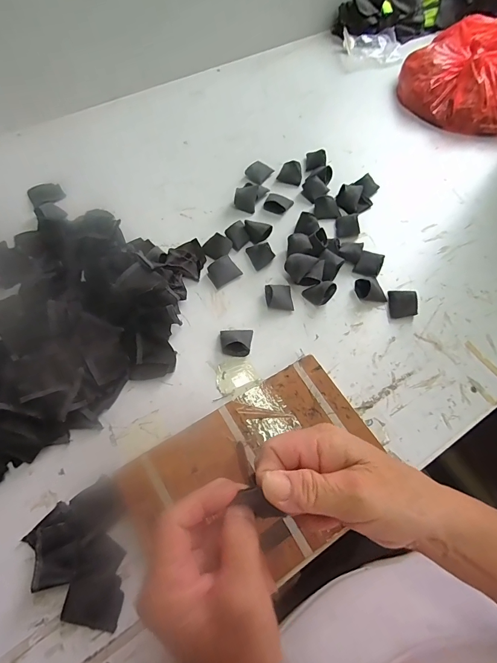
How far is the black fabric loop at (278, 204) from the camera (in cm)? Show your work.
Edge pixels: (266, 198), (290, 207)
Real span ≈ 4.4 cm
Span in pixels = sqrt((290 - 266)^2 + (207 - 198)^2) = 26 px
Focal length ≈ 350 px
Depth = focal length * real span / span in pixels = 350 * 4.4 / 26 = 59.2 cm
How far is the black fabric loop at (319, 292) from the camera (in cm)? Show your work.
Edge pixels: (303, 297), (336, 285)
Real span ≈ 5.0 cm
Span in pixels = sqrt((336 - 303)^2 + (297 - 285)^2) = 35 px
Depth = focal length * real span / span in pixels = 350 * 5.0 / 35 = 50.0 cm
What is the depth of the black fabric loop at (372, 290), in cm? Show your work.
Edge pixels: (354, 290), (383, 291)
Real span ≈ 4.1 cm
Span in pixels = sqrt((383 - 354)^2 + (291 - 290)^2) = 29 px
Depth = focal length * real span / span in pixels = 350 * 4.1 / 29 = 49.5 cm
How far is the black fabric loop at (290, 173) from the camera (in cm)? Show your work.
Edge pixels: (293, 160), (293, 186)
Real span ≈ 4.6 cm
Span in pixels = 186 - 160 = 26 px
Depth = focal length * real span / span in pixels = 350 * 4.6 / 26 = 61.9 cm
